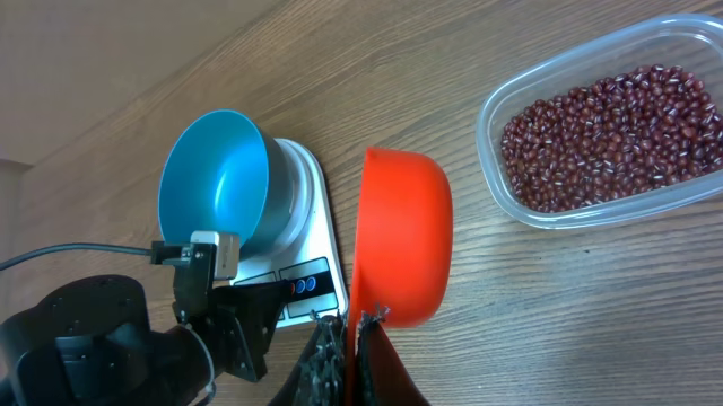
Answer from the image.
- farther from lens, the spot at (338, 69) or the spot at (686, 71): the spot at (338, 69)
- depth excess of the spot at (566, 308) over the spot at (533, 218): 44 mm
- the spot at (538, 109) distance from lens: 291 mm
